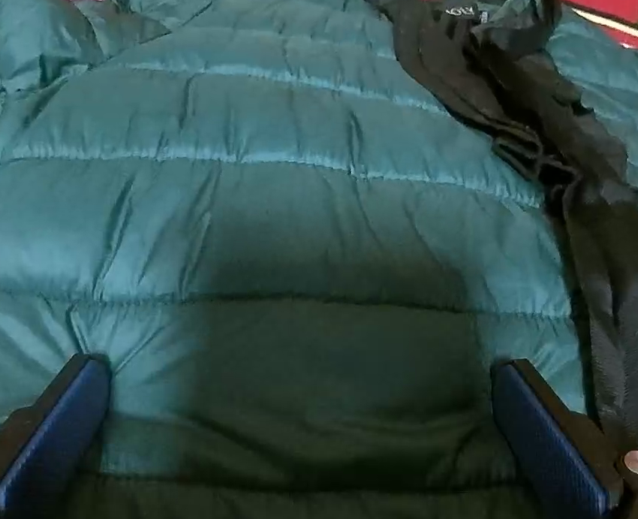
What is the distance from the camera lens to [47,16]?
0.16m

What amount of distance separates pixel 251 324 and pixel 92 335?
0.123 ft

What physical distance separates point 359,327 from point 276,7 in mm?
199

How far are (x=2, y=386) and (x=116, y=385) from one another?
0.03 meters

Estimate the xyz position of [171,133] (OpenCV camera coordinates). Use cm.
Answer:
(-4.7, -4.0, 14.0)

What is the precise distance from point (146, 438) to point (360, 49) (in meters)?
0.20

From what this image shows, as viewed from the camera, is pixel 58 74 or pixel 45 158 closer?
pixel 45 158

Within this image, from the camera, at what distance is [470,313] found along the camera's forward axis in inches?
4.46

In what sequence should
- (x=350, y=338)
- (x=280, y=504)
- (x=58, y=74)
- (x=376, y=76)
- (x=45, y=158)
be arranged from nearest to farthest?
(x=280, y=504), (x=350, y=338), (x=45, y=158), (x=58, y=74), (x=376, y=76)

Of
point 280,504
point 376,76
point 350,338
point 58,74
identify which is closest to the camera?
point 280,504

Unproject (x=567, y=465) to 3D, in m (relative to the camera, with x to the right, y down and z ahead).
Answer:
(0.047, 0.039, 0.072)

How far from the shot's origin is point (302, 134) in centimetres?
15.0

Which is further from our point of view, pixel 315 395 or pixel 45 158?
pixel 45 158

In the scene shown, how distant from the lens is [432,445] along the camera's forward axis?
92 mm

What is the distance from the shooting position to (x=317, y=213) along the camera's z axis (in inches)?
5.05

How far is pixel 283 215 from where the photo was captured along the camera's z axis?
12.5 centimetres

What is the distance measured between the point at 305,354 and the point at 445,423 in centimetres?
3.5

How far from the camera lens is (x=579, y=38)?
0.28m

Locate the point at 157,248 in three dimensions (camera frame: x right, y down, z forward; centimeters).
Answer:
(-4.1, -0.2, 11.3)

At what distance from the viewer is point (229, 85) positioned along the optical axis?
0.534 ft

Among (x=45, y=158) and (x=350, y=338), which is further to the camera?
(x=45, y=158)

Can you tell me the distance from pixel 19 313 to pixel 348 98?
13.7 centimetres

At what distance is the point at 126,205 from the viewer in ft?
0.39
